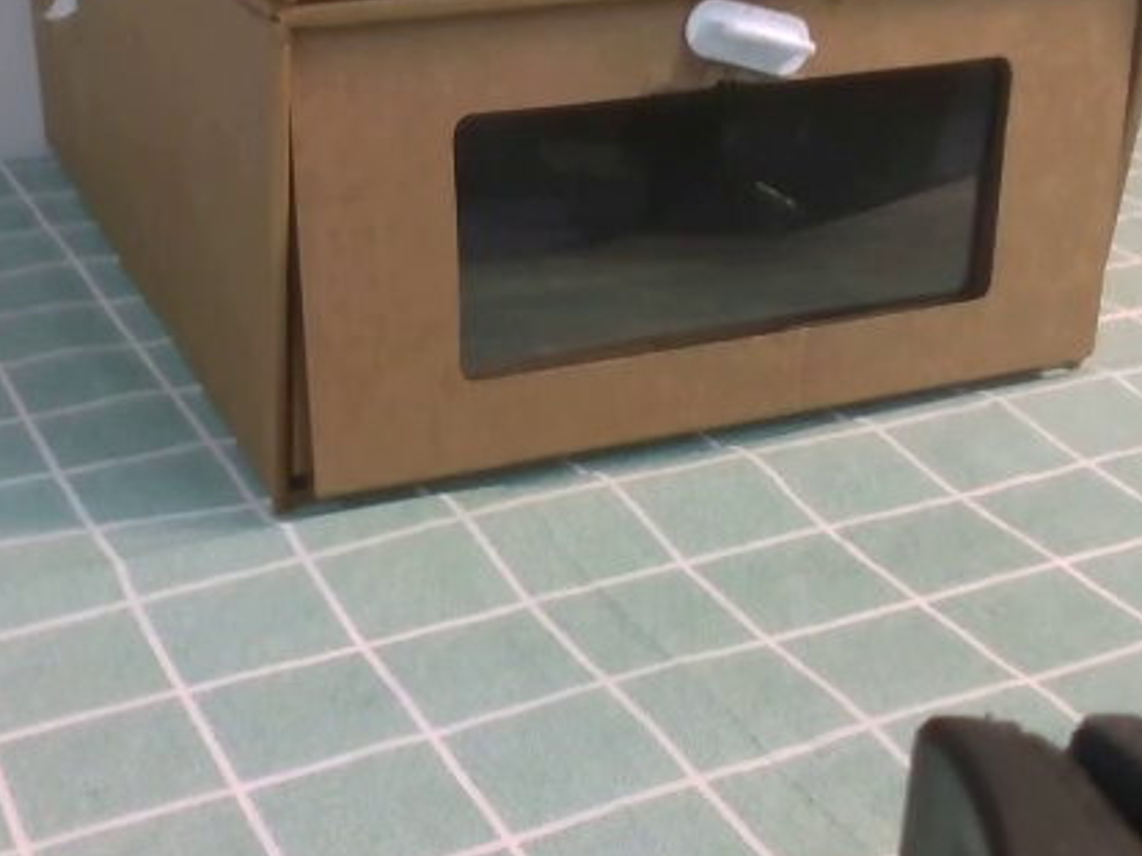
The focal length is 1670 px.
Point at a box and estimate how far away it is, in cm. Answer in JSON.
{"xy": [416, 227], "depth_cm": 44.7}
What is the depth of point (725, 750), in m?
0.39
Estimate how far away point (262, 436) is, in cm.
48.3
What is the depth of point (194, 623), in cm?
42.8
